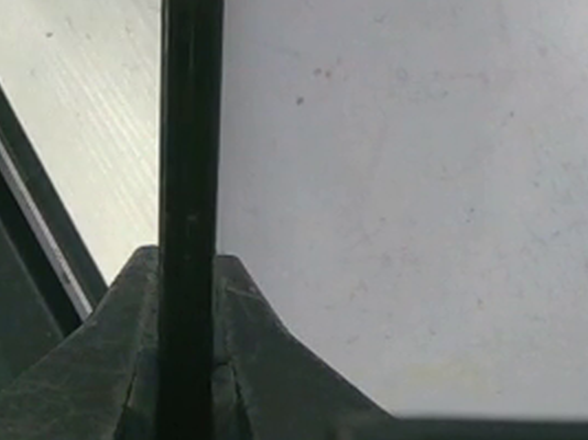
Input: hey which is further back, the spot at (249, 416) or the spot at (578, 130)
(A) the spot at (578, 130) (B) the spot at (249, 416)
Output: (A) the spot at (578, 130)
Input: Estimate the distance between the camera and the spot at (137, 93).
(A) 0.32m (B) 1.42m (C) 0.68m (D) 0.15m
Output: (A) 0.32m
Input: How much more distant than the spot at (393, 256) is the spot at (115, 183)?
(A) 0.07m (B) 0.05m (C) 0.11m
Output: (B) 0.05m
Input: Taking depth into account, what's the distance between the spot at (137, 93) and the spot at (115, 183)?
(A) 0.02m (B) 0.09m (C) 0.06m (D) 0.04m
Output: (D) 0.04m
